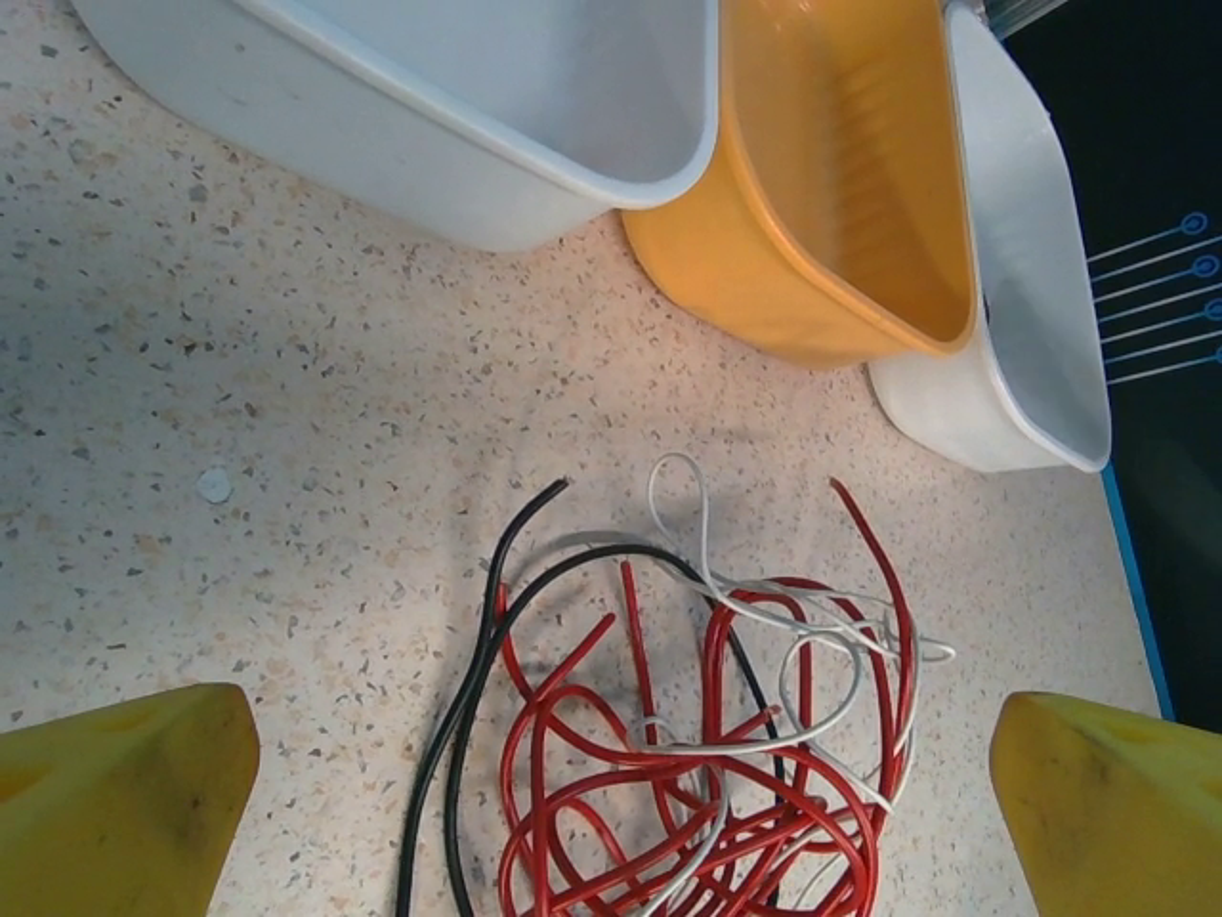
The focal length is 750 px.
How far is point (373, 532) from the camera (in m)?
0.189
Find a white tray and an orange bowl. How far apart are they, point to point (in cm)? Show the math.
White tray: at (480, 115), depth ~ 15.5 cm
Orange bowl: at (841, 191), depth ~ 37.1 cm
Gap in the image plane ~ 15.5 cm
Depth gap = 37.1 - 15.5 = 21.6 cm
Distance = sqrt(gap in the image plane**2 + depth gap**2) = sqrt(15.5**2 + 21.6**2) = 26.6 cm
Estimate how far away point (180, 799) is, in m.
0.080
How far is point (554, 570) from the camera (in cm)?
21.2
